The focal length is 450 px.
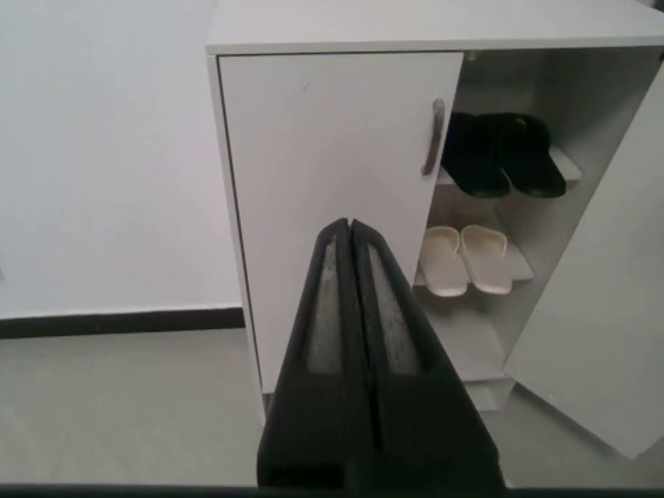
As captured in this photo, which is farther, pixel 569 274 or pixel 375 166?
pixel 569 274

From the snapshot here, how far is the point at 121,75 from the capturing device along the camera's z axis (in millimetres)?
673

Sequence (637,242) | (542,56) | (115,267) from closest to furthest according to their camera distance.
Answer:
(637,242) → (542,56) → (115,267)

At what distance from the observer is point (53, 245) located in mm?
866

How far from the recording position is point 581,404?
0.782 m

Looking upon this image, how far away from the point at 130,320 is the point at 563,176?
91.0cm

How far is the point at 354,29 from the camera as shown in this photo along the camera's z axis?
16.95 inches

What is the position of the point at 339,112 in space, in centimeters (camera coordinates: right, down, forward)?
(0.6, -13.8, 46.2)

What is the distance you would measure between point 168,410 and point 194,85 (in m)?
0.652

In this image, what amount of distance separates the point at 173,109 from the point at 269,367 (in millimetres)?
446

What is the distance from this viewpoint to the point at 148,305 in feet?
3.307

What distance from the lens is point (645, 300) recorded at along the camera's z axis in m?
0.620

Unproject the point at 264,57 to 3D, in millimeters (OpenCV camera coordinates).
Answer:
(-62, -175, 412)

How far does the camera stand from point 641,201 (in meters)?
0.569

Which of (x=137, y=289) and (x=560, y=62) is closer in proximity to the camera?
(x=560, y=62)

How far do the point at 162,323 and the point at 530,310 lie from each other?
0.781 meters

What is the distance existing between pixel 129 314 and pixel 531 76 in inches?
36.84

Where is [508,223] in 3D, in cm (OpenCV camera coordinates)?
(33.0, -4.8, 87.1)

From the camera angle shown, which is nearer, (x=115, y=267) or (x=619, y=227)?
(x=619, y=227)

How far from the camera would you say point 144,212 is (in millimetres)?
839

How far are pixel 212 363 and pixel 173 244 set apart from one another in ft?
0.966

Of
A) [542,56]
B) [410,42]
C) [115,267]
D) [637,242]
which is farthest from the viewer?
[115,267]

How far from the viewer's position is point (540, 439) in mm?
950
